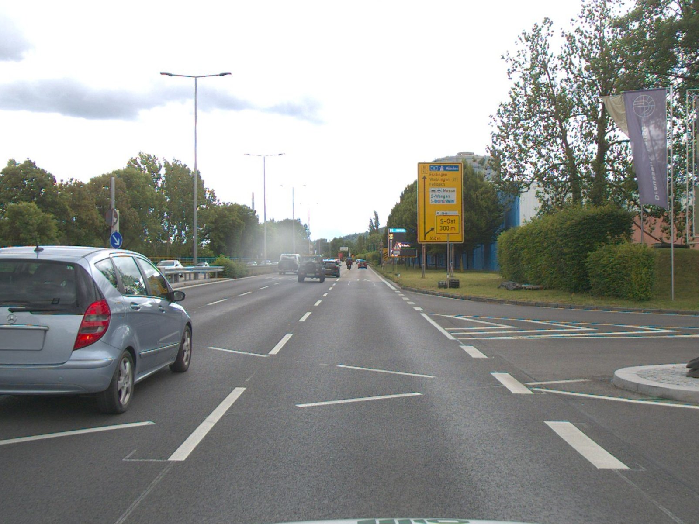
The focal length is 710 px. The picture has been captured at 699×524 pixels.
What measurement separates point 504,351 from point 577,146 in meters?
35.6

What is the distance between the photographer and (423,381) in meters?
9.15

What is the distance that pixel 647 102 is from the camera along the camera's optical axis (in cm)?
2392

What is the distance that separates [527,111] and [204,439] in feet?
125

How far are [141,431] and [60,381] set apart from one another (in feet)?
3.10

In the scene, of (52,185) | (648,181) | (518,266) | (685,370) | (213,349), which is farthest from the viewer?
(52,185)

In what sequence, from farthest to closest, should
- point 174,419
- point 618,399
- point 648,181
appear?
1. point 648,181
2. point 618,399
3. point 174,419

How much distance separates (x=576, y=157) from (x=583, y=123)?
12.4 feet

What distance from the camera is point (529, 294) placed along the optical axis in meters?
27.0

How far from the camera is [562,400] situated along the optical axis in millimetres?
8029

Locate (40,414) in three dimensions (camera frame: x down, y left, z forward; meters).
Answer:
(1.17, 2.49, 5.79)

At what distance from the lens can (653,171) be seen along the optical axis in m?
23.5

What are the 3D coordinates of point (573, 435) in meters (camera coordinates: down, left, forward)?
(1.53, -2.08, 6.46)

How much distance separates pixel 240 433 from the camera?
651cm

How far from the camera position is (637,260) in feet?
77.0

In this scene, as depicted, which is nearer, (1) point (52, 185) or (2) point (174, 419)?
(2) point (174, 419)

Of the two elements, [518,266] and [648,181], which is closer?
[648,181]

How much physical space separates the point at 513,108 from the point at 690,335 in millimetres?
28509

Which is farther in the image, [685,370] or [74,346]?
[685,370]

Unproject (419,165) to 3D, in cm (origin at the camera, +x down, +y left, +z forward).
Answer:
(-658, -499, 5011)

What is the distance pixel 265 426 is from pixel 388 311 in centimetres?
1432

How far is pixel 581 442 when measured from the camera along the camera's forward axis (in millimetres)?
6208

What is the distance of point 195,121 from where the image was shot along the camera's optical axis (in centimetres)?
4083
